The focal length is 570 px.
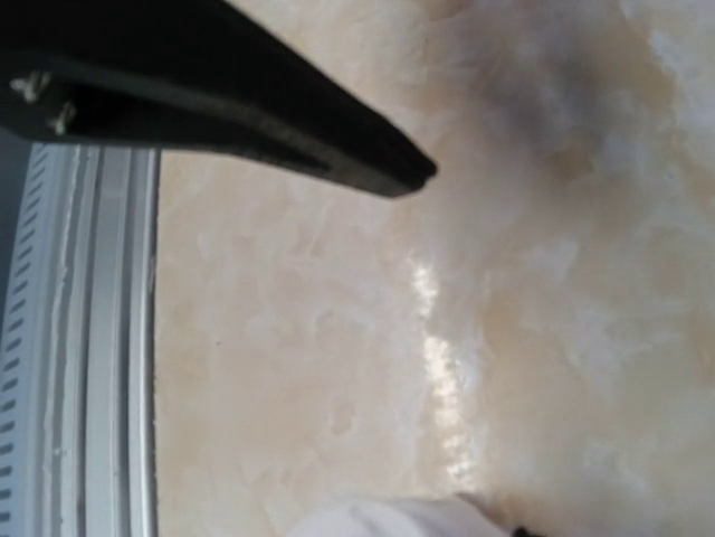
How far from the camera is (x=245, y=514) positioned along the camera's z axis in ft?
0.527

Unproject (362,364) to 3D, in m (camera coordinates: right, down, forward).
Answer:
(0.003, 0.026, 0.155)

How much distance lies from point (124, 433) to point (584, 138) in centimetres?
18.5

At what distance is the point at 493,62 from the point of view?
0.161 metres

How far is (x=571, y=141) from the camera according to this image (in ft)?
0.459

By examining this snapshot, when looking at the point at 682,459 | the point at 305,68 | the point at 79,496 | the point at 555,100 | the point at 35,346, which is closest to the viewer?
the point at 305,68

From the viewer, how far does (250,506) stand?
160 mm

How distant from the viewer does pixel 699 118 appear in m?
0.122

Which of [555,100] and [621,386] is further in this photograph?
[555,100]

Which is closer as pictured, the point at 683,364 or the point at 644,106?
the point at 683,364

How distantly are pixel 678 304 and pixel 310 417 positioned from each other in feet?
0.329

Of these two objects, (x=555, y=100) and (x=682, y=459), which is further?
(x=555, y=100)

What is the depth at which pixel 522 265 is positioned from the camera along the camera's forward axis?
138 millimetres

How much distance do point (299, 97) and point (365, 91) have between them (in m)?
0.118

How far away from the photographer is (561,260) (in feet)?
0.434

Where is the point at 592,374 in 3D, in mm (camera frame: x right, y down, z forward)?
(53, 23, 120)

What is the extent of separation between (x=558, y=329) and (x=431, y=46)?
0.102m

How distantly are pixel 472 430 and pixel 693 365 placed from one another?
0.172 feet

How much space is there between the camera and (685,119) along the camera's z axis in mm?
124

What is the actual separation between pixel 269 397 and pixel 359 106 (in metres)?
0.111

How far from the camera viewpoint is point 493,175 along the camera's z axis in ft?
0.492

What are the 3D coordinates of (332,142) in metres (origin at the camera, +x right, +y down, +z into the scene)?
(-0.003, -0.018, 0.080)

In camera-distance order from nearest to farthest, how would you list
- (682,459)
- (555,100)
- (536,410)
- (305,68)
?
(305,68)
(682,459)
(536,410)
(555,100)
